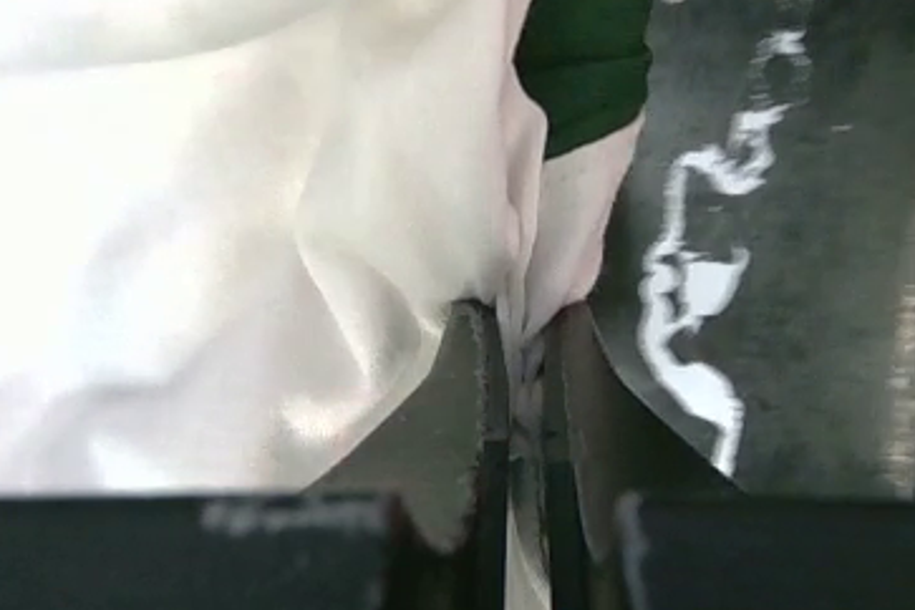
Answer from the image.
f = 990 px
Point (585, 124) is 3.0 in above the work surface.
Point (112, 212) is 2.4 in above the work surface.
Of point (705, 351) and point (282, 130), point (282, 130) is higher.
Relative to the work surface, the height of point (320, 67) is 3.0 in.
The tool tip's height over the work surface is 3.3 in.
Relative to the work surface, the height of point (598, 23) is 2.5 in.
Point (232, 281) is 2.6 in above the work surface.
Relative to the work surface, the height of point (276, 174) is 2.8 in.
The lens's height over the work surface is 8.9 in.
